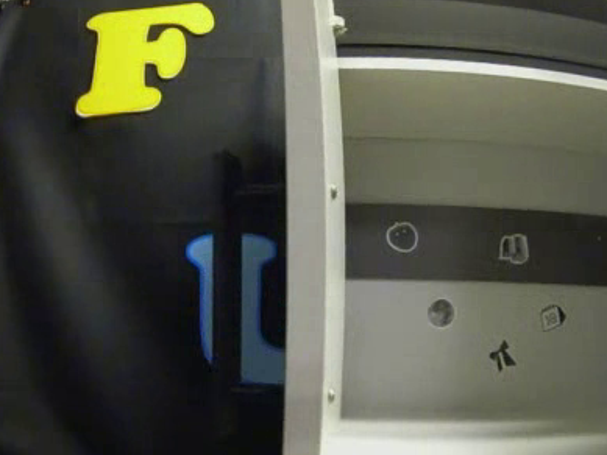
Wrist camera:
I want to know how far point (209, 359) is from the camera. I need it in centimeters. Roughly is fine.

86 cm

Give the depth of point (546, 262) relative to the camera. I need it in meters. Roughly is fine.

0.70 m

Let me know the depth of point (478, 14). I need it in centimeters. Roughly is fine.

61 cm

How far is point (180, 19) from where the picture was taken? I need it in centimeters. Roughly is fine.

99 cm

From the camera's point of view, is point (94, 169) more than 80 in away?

no

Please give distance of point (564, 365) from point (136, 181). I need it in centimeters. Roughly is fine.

83 cm

